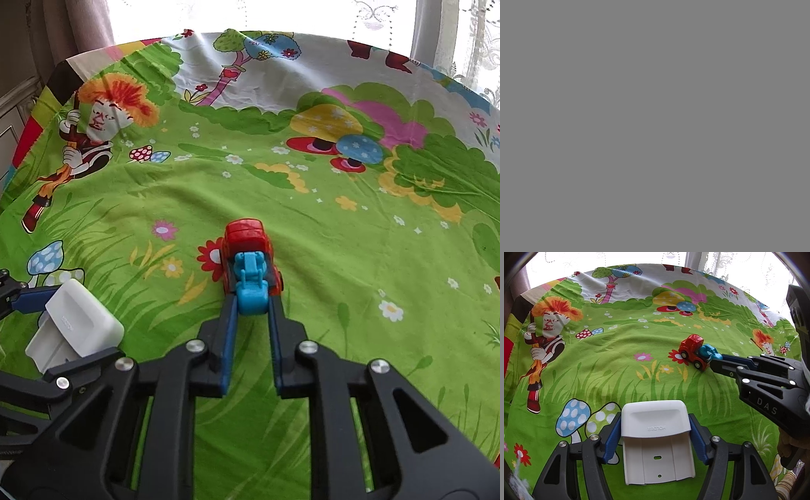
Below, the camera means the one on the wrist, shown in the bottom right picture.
Operator: Depth estimate for the point at column 699, row 446, please. I need it in m. Return JSON.
Robot: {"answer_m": 0.075}
Operator: Depth estimate for the point at column 732, row 364, please. I need it in m. Return JSON.
Robot: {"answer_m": 0.111}
Operator: Depth estimate for the white plastic holder located at column 657, row 439, please. I need it in m. Return JSON.
Robot: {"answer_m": 0.097}
Operator: Depth estimate for the point at column 651, row 473, please. I need it in m. Return JSON.
Robot: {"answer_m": 0.083}
